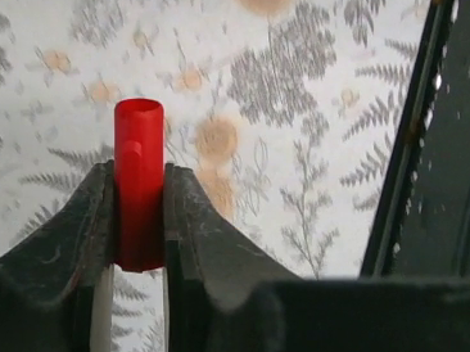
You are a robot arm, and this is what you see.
depth at the red marker cap = 12 cm
the red marker cap long side = 4 cm
the red marker cap aperture needed = 1 cm
